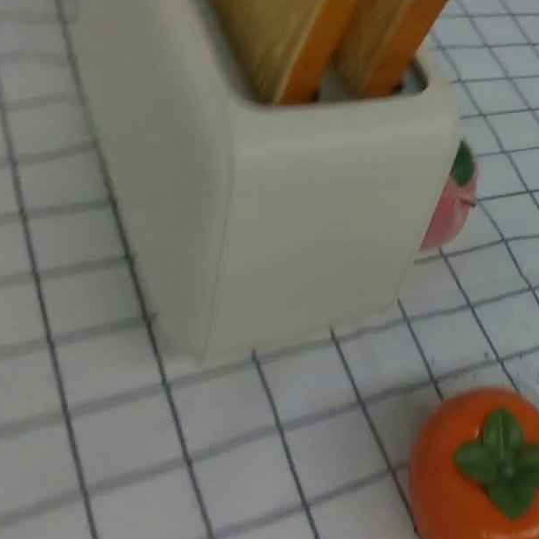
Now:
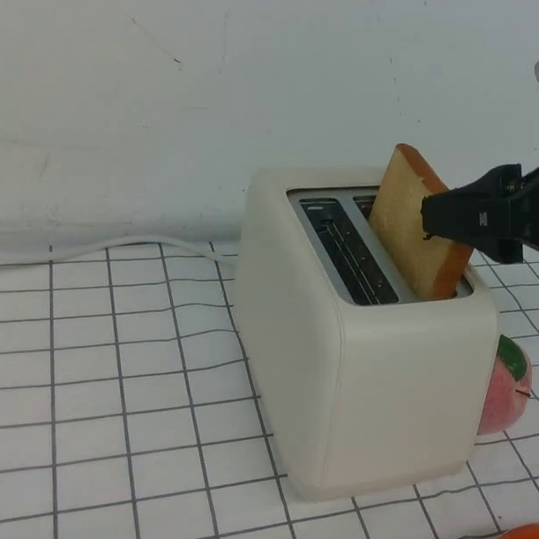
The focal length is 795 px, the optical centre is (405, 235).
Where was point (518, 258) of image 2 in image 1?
moved
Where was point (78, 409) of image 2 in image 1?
out of view
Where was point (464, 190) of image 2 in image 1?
moved
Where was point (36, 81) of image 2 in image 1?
out of view
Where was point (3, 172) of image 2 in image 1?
out of view
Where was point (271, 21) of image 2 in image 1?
out of view
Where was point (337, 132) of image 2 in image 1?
out of view
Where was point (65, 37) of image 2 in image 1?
out of view
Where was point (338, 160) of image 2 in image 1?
out of view
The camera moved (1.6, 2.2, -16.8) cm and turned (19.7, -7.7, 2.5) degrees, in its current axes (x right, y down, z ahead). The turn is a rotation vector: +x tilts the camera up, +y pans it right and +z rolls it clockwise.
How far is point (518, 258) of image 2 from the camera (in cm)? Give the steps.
In image 1: it moved, so can't triangulate
Depth ≈ 44.5 cm
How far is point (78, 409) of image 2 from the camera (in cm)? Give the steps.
In image 1: out of view, so can't triangulate
Depth ≈ 59.7 cm
